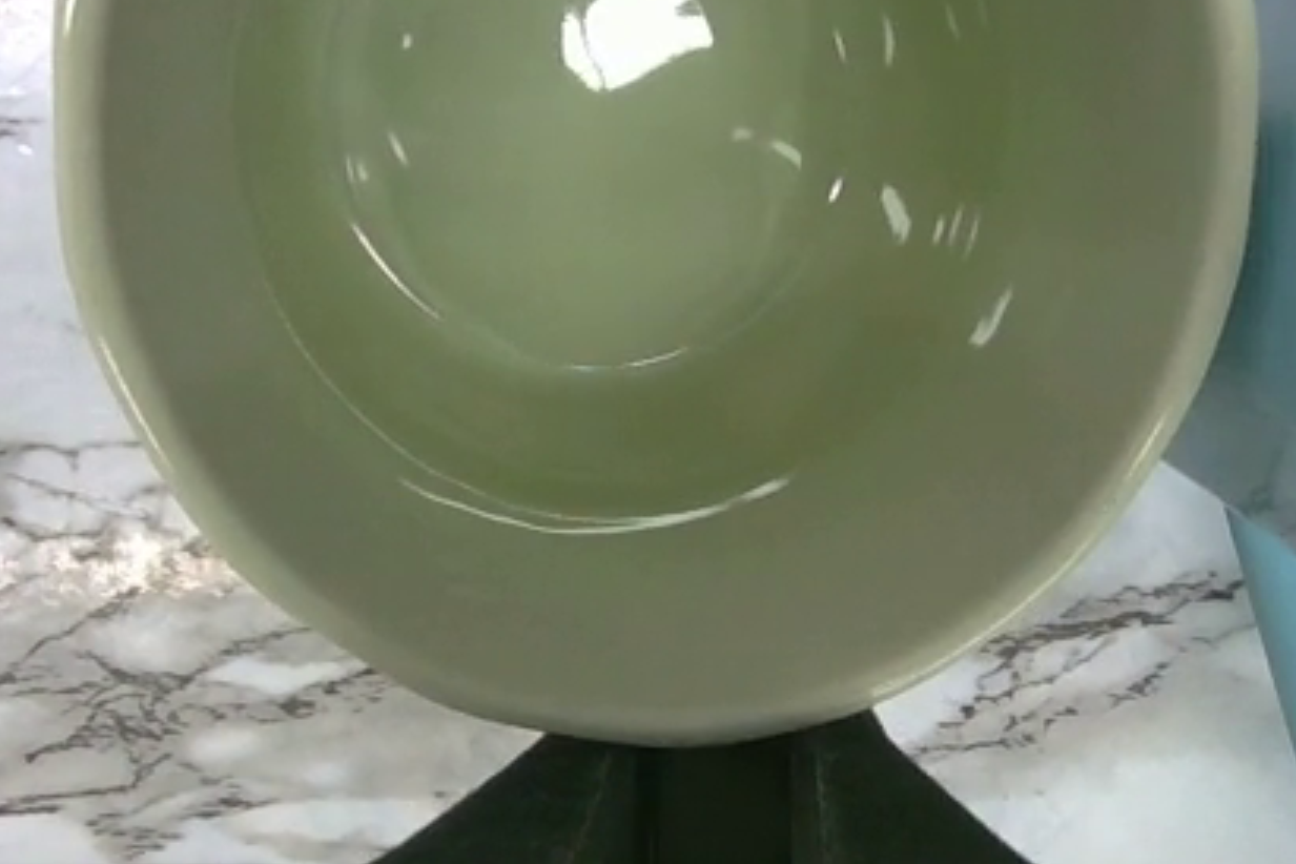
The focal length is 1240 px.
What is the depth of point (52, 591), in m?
0.176
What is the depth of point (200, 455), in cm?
9.0
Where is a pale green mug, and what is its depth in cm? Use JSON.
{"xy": [654, 184], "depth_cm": 16.4}
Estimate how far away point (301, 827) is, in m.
0.196
